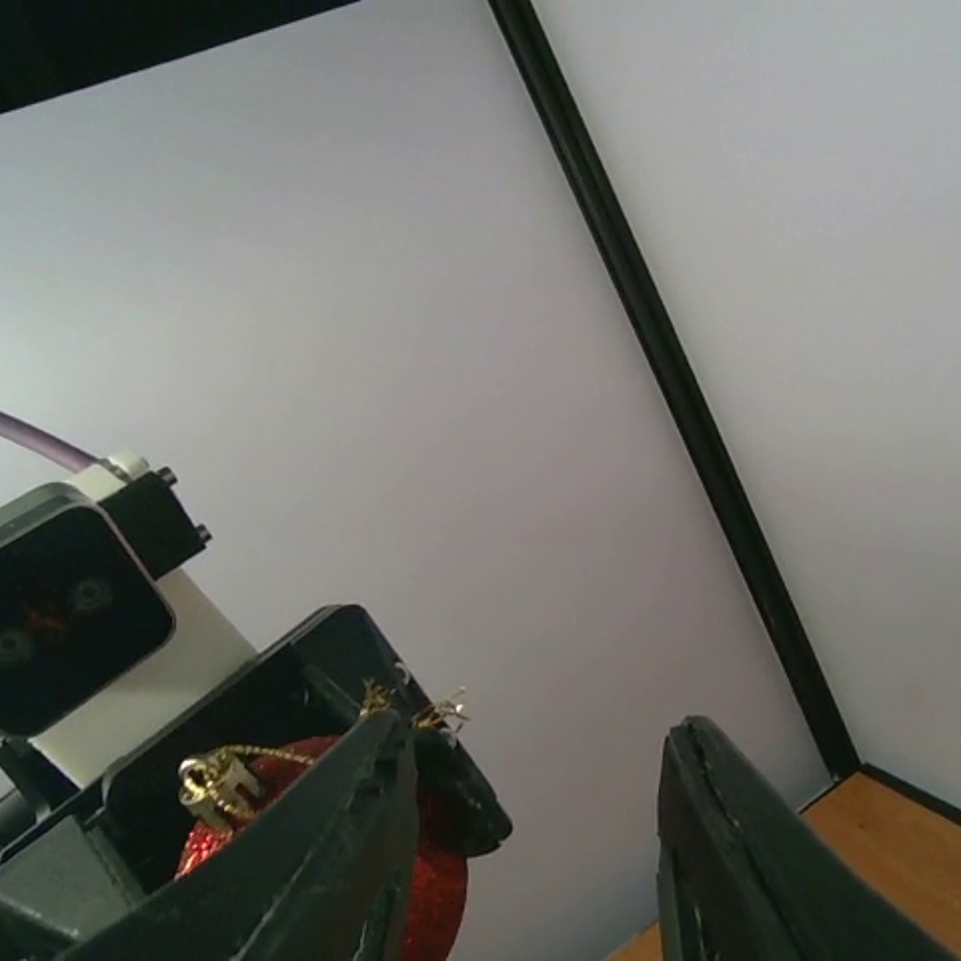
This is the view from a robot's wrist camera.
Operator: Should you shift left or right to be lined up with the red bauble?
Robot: Measured against the claw, the red bauble lies left.
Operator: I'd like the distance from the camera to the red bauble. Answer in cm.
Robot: Looking through the camera, the red bauble is about 13.1 cm away.
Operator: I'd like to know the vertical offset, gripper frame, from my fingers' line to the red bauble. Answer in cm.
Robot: The up/down move of the end effector in its own frame that lines it up with the red bauble is 4.6 cm down.
